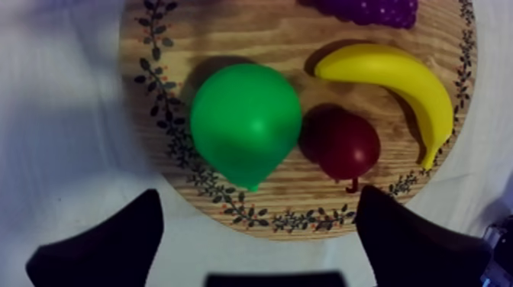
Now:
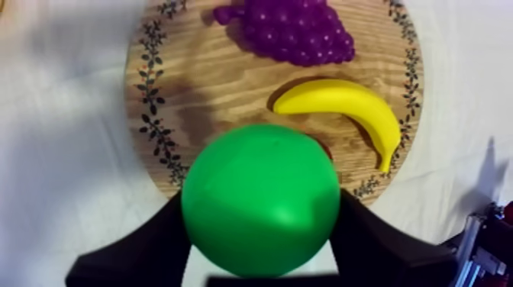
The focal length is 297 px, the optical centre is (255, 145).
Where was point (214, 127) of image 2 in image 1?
hidden
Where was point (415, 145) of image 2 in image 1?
[459, 142]
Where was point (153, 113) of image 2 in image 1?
[156, 58]
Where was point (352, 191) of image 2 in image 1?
[387, 186]
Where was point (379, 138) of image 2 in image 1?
[430, 126]
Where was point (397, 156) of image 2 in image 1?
[440, 152]
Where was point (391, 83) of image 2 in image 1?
[444, 65]
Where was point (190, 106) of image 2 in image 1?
[206, 55]
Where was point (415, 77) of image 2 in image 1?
[469, 64]
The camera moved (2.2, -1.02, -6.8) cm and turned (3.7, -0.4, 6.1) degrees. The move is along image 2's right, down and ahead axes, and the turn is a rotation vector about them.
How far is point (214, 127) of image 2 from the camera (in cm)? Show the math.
Same point in image 1: hidden, so can't triangulate
Estimated depth ≈ 28.6 cm
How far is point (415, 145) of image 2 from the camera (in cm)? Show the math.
Same point in image 1: (459, 142)
Lens distortion: too large to triangulate
Estimated depth ≈ 35.1 cm
